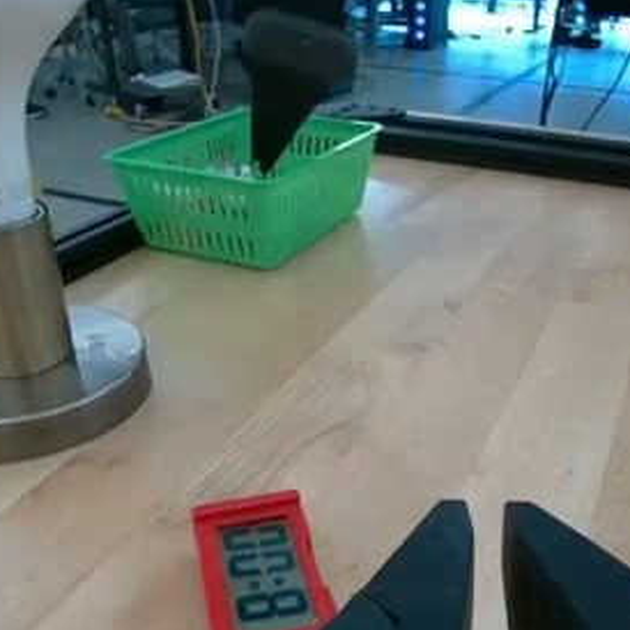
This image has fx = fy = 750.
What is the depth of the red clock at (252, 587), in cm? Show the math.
Real size ≈ 3.2 cm
Edge pixels: (204, 595), (320, 577)
Apparent size = √((320 - 204)² + (595 - 577)²) = 117 px
Distance from the camera = focal length · real size / apparent size = 750 · 3.2 / 117 = 20.5 cm
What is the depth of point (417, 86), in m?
4.245
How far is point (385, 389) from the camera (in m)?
0.326
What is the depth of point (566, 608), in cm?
7.5
